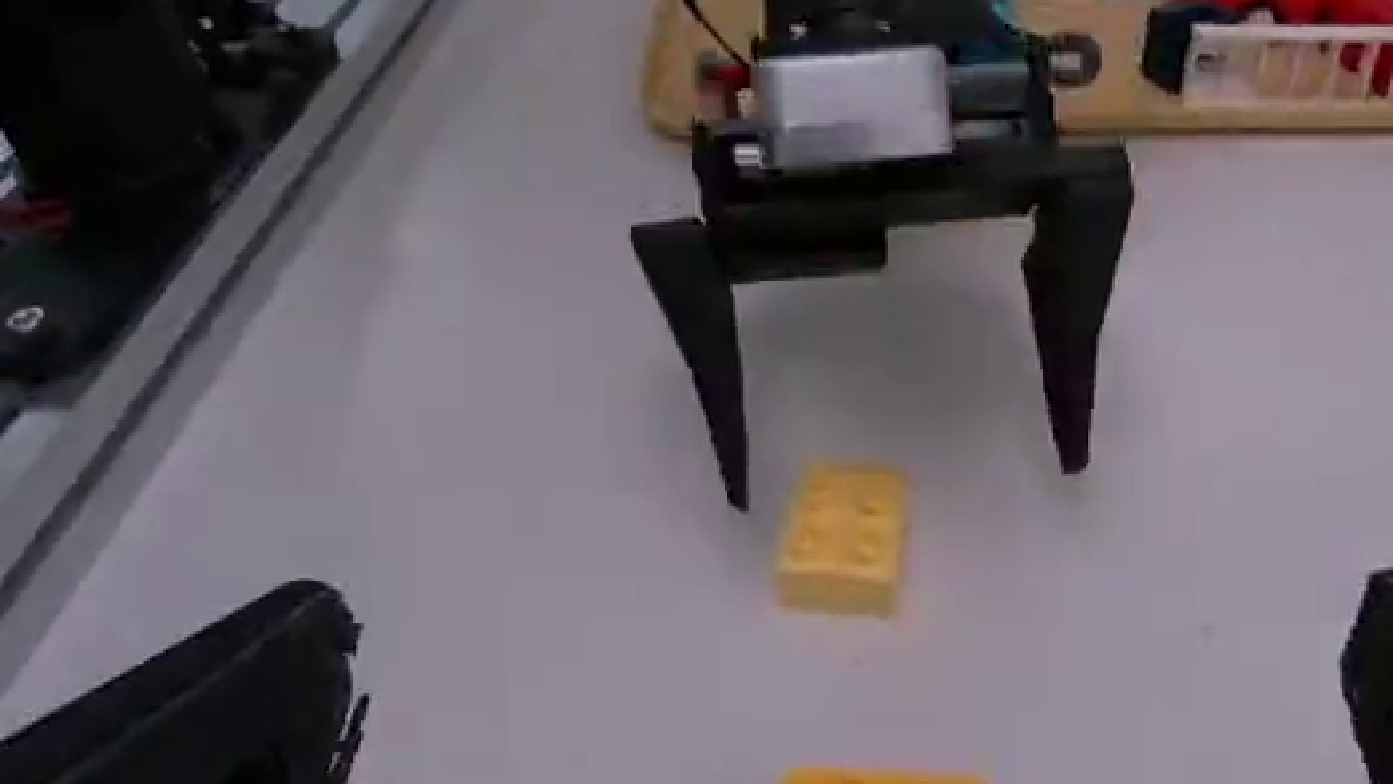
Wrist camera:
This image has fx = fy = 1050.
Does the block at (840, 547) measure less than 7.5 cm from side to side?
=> Yes
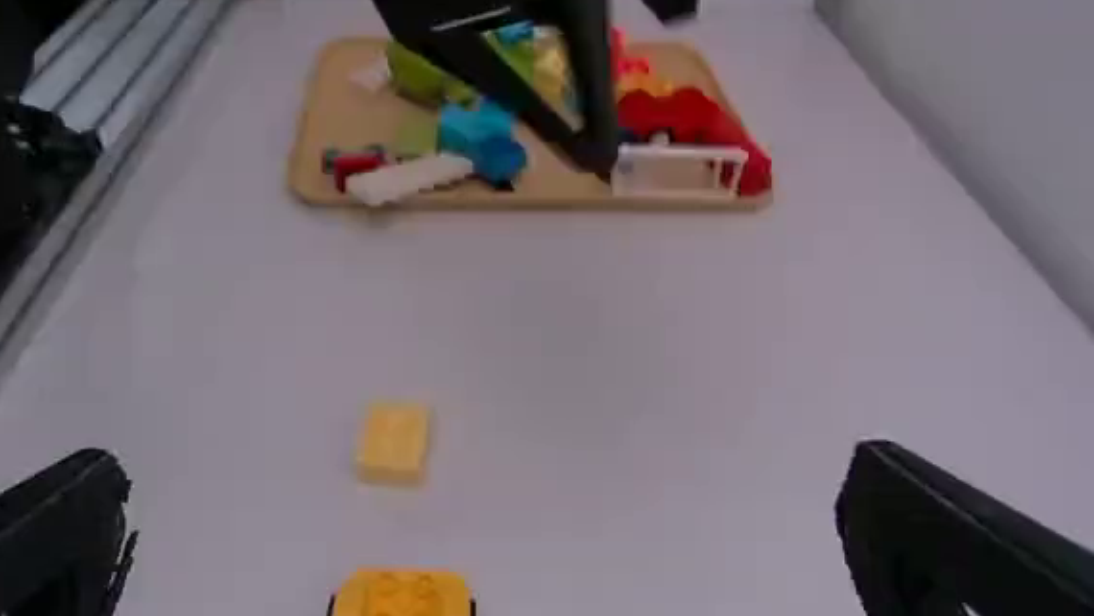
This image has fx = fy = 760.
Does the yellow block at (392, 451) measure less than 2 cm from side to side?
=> No
